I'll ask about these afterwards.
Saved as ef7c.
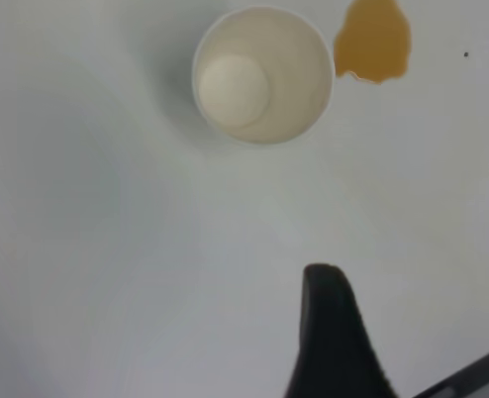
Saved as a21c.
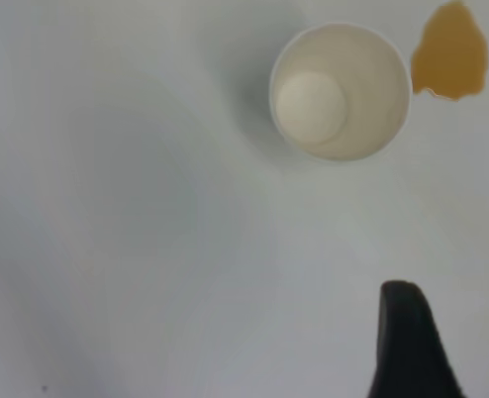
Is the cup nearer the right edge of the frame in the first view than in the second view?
no
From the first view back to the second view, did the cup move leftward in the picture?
no
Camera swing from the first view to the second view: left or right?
left
